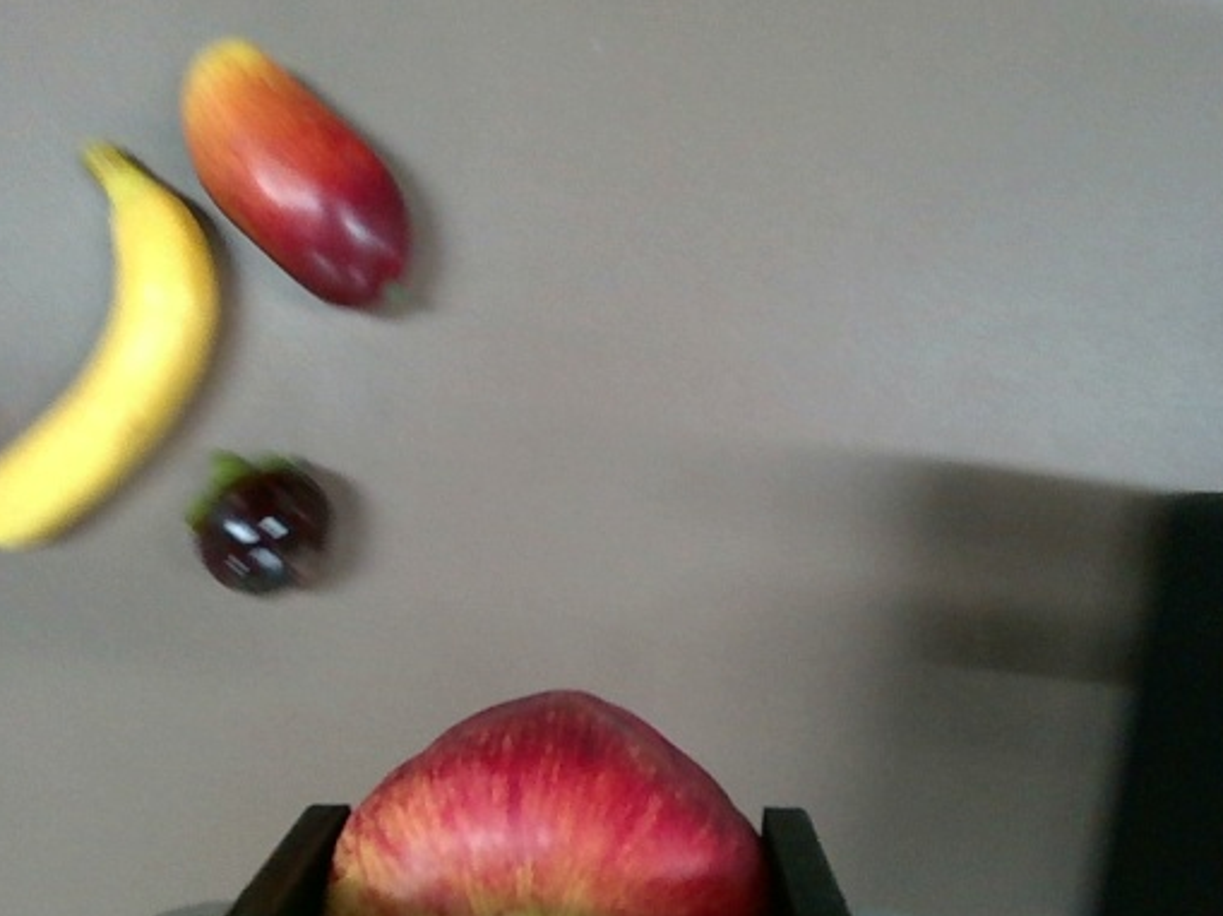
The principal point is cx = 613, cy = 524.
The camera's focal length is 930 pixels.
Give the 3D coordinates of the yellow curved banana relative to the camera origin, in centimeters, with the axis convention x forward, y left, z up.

(40.6, 20.8, 6.3)

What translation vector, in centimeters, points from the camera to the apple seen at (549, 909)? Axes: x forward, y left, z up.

(12.5, 0.9, -5.2)

